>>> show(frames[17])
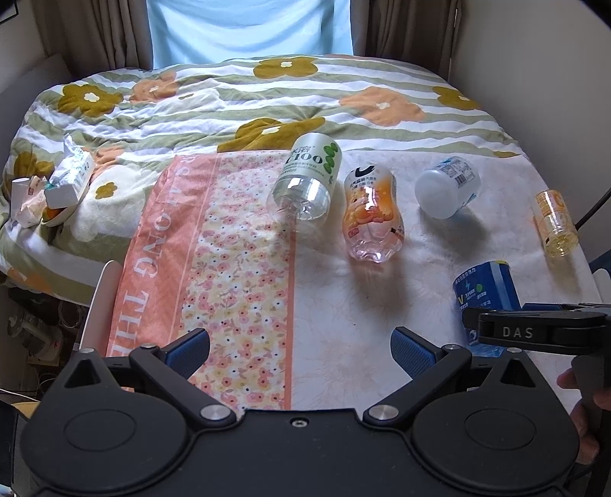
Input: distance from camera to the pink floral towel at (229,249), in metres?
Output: roughly 0.293 m
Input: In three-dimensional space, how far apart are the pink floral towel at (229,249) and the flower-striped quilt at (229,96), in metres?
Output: roughly 0.823 m
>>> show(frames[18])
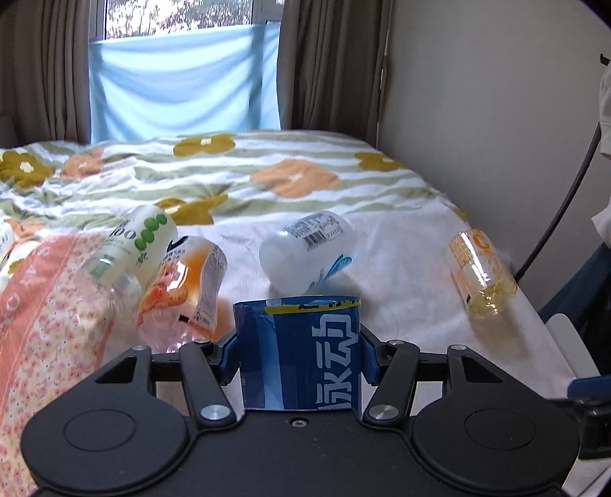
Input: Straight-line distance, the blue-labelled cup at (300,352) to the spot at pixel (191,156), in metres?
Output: roughly 1.049 m
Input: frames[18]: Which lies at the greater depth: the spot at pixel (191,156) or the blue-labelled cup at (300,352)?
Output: the spot at pixel (191,156)
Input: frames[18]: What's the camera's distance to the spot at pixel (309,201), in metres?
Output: roughly 0.759 m
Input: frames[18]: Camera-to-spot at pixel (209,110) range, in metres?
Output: roughly 1.365 m
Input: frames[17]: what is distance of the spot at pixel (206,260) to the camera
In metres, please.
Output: roughly 0.287 m
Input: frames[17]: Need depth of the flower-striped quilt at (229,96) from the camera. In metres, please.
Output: roughly 0.854 m
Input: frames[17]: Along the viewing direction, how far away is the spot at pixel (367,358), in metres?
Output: roughly 0.232 m
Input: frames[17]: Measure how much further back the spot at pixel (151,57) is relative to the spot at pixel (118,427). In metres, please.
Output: roughly 1.083 m
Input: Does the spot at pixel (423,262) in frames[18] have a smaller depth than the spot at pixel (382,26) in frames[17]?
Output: yes
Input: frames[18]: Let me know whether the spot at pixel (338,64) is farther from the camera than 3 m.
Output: no
